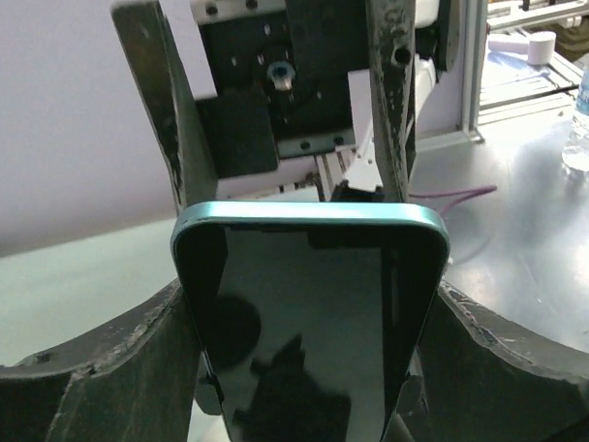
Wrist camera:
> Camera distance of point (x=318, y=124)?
That's 9.5 inches.
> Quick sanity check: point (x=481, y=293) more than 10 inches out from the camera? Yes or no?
yes
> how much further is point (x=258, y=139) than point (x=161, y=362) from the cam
Around 5.6 inches deeper.
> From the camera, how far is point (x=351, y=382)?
I'd say 5.3 inches.
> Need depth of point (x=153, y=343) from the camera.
About 3.5 inches from the camera.
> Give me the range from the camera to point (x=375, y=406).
Roughly 5.6 inches from the viewpoint.
